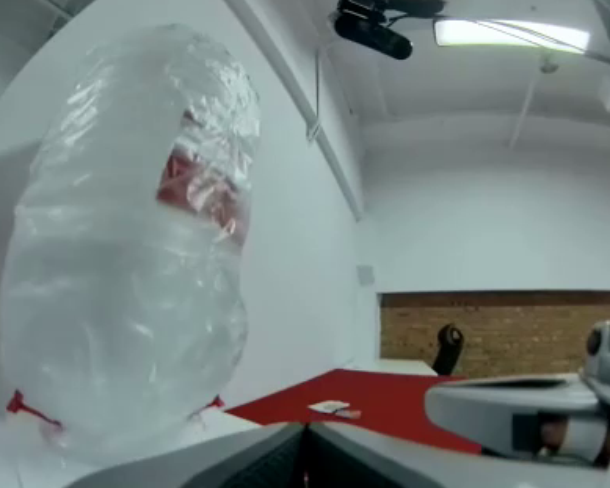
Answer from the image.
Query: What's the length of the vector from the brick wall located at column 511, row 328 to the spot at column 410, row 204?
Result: 4.8 feet
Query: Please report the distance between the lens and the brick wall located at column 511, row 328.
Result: 5.3 feet
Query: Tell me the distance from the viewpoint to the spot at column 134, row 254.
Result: 0.5 feet
